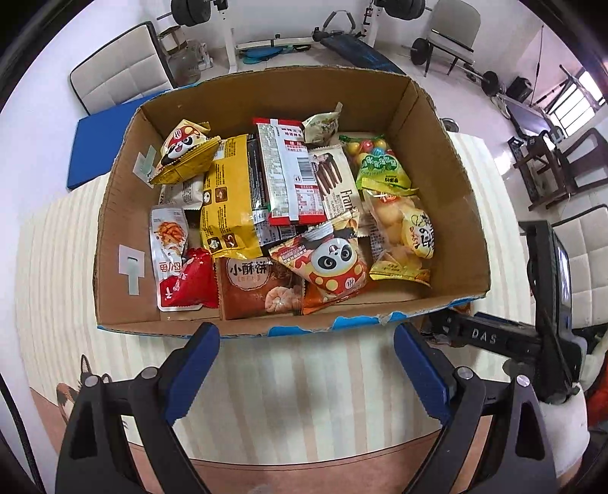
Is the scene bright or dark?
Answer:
Bright
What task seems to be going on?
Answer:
Picking or packing snacks
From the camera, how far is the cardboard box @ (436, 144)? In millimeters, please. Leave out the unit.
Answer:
182
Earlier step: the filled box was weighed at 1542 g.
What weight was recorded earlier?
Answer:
1542 g
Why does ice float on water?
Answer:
Ice floats because it is less dense than liquid water.
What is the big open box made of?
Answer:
Cardboard
